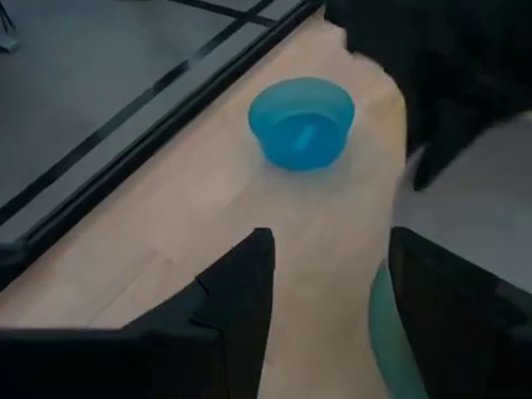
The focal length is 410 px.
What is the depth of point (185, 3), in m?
2.345
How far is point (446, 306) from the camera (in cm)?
7.5
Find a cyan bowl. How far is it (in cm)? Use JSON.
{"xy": [300, 123], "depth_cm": 50.2}
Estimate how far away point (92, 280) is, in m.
0.387
